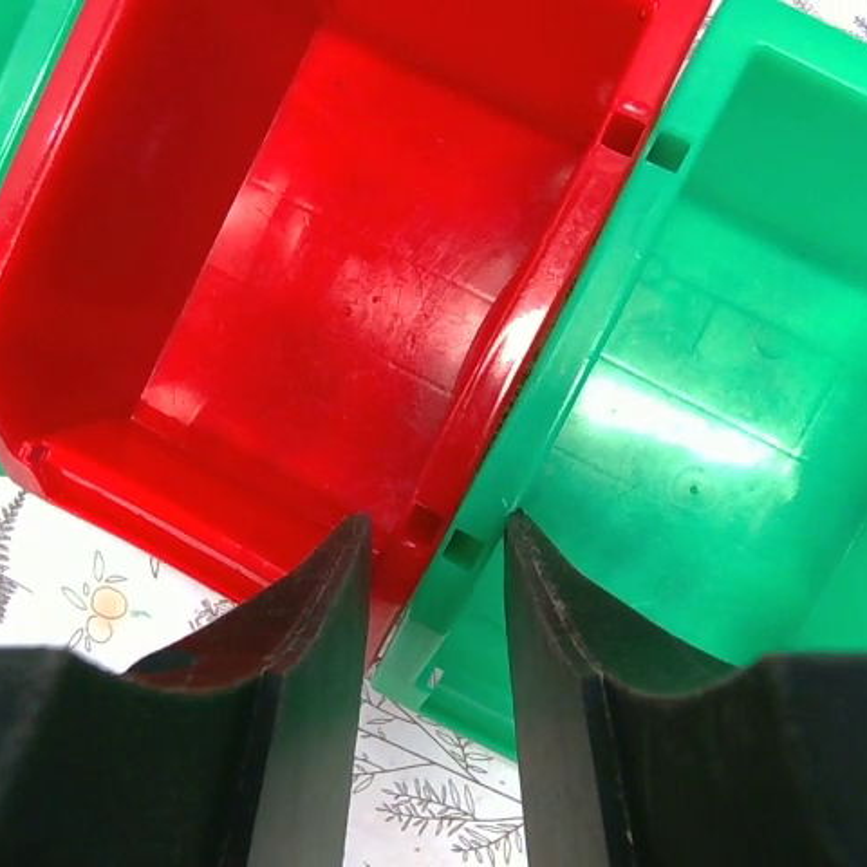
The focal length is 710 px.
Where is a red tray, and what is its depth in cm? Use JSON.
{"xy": [282, 251], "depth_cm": 22.4}
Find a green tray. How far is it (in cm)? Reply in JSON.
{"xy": [763, 432], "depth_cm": 21.4}
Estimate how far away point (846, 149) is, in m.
0.15
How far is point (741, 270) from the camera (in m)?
0.21
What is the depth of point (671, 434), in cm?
21.6
